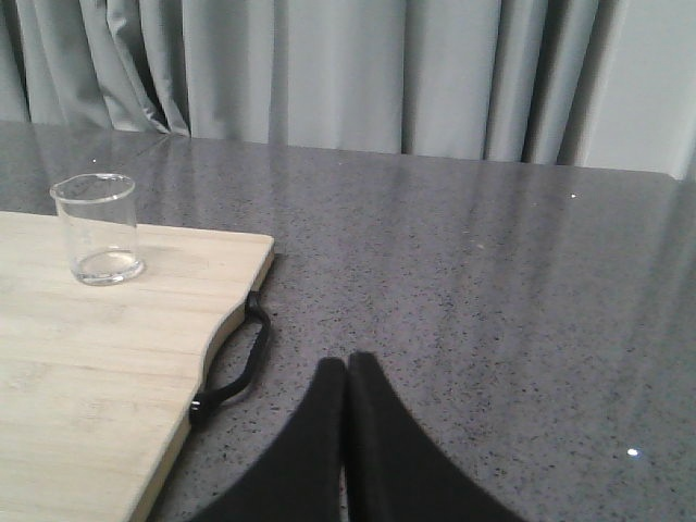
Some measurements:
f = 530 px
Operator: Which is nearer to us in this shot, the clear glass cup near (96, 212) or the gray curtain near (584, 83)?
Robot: That would be the clear glass cup.
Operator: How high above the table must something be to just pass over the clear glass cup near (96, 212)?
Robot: It reaches 7.4 cm.
